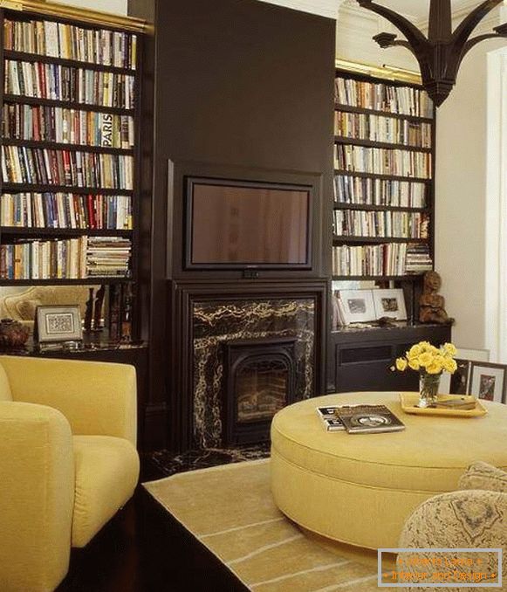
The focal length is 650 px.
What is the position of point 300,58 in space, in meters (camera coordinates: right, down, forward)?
(0.32, -1.59, 4.33)

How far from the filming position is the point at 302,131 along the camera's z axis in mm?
4355

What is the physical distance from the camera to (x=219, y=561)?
7.68ft

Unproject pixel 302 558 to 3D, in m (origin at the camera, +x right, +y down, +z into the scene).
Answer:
(0.18, 0.96, 2.37)

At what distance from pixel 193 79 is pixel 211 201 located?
74 cm

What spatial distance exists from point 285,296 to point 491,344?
1747mm

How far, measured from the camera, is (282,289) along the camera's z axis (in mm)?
4219

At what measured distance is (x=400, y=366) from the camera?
2.94 metres

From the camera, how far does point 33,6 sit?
3650 millimetres

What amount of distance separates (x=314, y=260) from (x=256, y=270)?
18.8 inches

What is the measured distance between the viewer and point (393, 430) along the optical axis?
100 inches

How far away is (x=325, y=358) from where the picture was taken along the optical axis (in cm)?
443

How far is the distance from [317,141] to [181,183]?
1.08 metres

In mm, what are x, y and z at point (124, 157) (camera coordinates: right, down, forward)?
(-799, -855, 3996)

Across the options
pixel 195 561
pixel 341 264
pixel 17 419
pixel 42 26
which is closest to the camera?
pixel 17 419

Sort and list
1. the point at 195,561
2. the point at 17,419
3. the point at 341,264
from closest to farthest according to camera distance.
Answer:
1. the point at 17,419
2. the point at 195,561
3. the point at 341,264

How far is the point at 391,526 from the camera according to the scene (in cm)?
223

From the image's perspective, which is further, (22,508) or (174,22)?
(174,22)

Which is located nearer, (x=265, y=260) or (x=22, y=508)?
(x=22, y=508)

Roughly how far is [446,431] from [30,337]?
2540mm

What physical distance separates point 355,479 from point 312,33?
3197mm

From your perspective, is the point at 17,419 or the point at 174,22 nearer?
the point at 17,419

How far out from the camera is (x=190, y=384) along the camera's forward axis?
12.9 feet
